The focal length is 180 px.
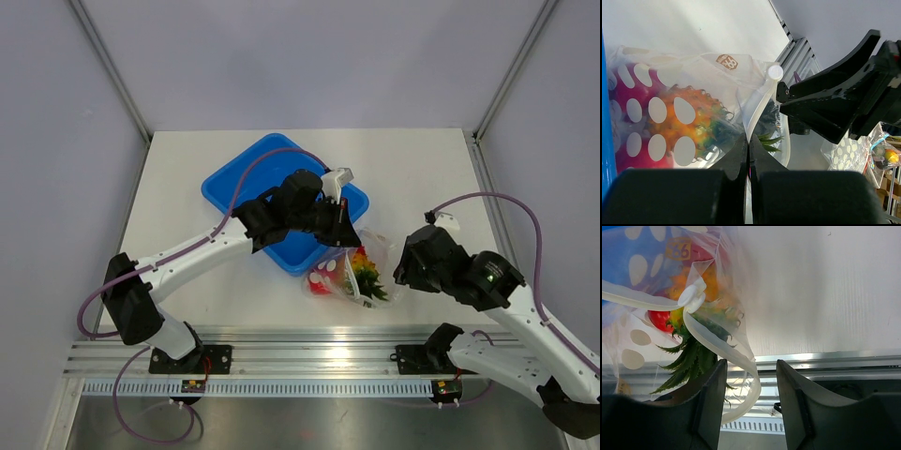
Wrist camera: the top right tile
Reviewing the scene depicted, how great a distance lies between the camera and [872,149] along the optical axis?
976 millimetres

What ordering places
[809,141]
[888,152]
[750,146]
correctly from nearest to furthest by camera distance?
[750,146]
[809,141]
[888,152]

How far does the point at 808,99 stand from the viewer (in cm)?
20.5

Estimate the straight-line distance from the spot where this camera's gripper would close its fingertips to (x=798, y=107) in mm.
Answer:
92

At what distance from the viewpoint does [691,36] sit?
0.36 m

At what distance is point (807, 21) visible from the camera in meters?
0.57

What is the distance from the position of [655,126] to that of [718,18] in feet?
0.95

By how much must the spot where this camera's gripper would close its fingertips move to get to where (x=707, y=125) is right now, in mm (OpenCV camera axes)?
(-54, -4, 81)

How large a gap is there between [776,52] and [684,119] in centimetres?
38.6

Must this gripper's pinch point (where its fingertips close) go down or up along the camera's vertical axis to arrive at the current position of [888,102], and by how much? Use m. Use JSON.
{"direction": "up", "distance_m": 0.029}

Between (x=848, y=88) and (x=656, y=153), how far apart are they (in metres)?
0.23

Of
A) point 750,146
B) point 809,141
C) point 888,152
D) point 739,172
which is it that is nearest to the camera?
point 739,172

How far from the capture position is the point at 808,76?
634 mm

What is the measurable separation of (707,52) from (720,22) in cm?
8.4

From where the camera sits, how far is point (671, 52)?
1.108ft

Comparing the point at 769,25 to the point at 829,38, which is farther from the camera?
the point at 829,38

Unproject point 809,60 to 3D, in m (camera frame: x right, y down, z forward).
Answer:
(0.200, -0.189, 0.637)

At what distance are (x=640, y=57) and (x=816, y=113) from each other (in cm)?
27.8

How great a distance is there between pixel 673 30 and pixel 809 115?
11.63 inches

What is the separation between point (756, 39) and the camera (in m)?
0.48

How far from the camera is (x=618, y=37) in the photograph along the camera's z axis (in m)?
0.28

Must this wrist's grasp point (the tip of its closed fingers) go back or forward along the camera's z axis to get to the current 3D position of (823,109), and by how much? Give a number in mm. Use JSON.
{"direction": "forward", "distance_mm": 53}

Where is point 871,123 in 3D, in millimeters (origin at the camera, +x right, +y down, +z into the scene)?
(121, 9, 184)

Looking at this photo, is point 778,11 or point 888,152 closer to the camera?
point 778,11

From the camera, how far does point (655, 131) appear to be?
0.758 ft

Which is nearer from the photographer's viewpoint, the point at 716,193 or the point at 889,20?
the point at 716,193

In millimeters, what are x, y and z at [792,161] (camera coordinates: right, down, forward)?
(128, 150, 572)
